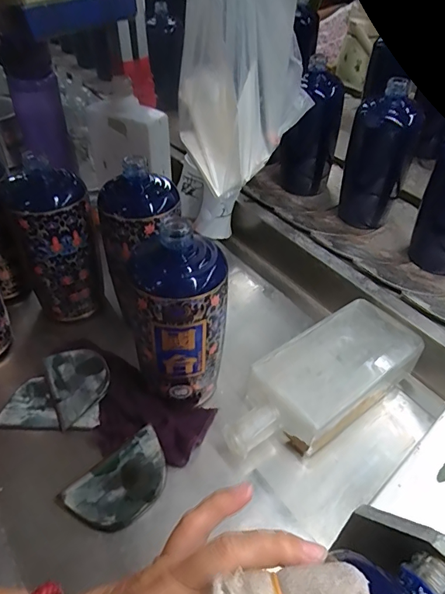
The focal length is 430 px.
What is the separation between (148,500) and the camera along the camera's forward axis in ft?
1.144

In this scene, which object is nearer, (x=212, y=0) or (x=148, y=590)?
(x=148, y=590)

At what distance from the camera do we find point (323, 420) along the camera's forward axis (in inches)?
14.85

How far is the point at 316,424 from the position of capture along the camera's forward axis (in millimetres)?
373

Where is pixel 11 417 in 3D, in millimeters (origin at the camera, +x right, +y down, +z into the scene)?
(-201, 115, 408)

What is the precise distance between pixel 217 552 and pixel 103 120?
1.715 ft

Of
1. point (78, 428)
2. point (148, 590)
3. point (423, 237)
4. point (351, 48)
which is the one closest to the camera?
point (148, 590)

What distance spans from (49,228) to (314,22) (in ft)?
2.642

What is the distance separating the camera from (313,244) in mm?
579

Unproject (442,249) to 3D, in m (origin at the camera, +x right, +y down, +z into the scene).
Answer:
(0.281, -0.061, 0.546)

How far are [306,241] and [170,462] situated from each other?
0.341 meters

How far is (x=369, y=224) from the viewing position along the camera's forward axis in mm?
622

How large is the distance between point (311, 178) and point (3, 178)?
435 mm

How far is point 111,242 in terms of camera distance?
42.3cm

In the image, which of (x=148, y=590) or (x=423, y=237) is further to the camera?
(x=423, y=237)

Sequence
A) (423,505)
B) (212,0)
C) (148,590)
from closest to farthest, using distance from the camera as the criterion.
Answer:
(148,590) < (423,505) < (212,0)

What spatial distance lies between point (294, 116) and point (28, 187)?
31.4 cm

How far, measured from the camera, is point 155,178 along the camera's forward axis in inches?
16.77

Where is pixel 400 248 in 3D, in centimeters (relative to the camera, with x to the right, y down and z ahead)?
(24.6, -6.7, 59.1)

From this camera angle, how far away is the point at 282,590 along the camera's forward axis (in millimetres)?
184

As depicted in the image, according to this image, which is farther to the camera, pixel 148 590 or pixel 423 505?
pixel 423 505

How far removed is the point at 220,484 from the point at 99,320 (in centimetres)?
24.6

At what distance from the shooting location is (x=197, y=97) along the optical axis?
1.325 ft
